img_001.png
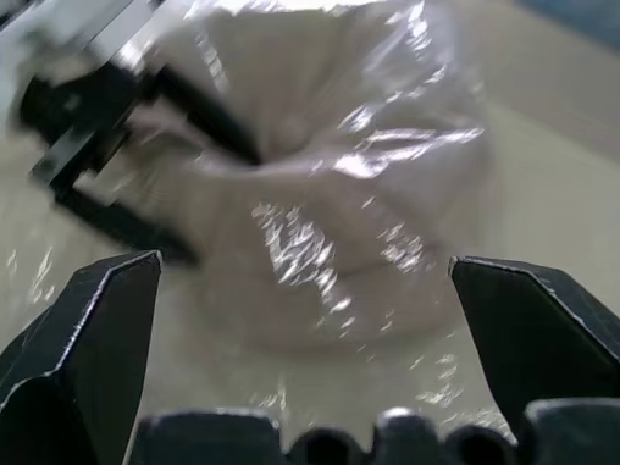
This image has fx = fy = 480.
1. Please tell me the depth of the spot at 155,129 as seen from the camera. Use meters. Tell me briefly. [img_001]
Depth: 0.230 m.
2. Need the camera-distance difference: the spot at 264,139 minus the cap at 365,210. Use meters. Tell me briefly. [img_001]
Approximately 0.048 m.
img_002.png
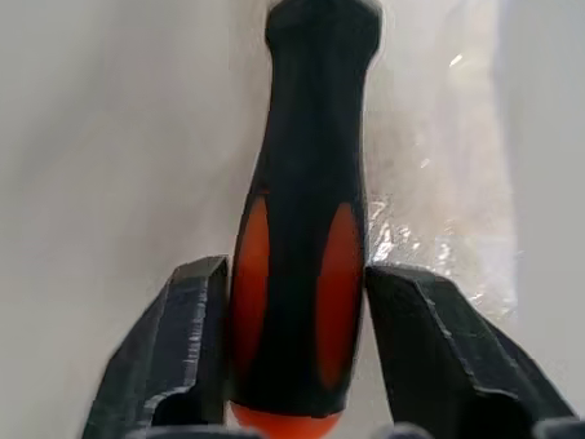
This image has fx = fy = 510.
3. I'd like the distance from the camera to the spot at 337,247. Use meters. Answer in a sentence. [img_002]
Its depth is about 0.092 m.
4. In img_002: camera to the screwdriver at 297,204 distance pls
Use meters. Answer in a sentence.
I'd say 0.091 m.
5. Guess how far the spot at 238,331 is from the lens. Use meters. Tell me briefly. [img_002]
Around 0.091 m.
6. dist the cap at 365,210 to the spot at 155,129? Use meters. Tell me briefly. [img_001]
Approximately 0.111 m.
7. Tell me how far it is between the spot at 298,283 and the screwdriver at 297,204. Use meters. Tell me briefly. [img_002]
Best guess: 0.014 m.
